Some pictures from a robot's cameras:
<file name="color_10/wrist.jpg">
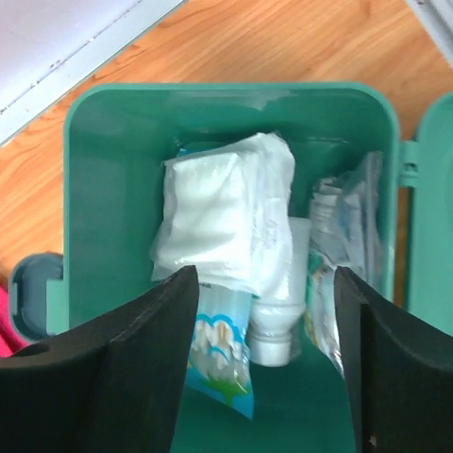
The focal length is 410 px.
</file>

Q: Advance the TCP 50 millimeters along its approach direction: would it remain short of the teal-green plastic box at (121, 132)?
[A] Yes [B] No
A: A
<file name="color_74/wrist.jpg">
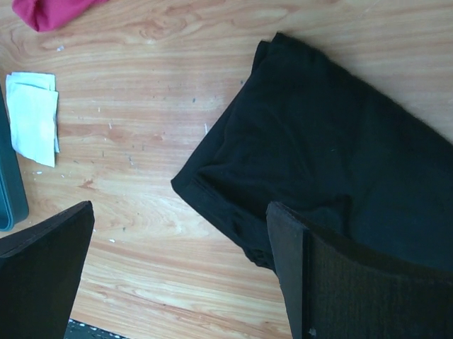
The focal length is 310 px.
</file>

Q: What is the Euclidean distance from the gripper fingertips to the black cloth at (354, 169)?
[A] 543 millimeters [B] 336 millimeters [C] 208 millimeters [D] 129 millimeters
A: D
